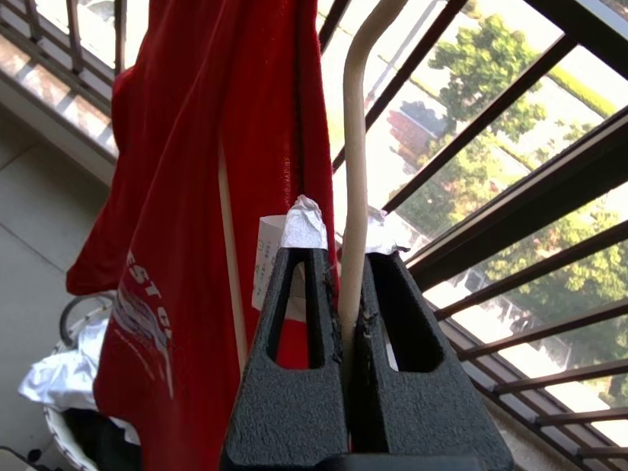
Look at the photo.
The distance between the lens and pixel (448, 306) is 105.0cm.
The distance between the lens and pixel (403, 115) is 80.5cm.
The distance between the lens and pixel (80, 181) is 132.2cm.
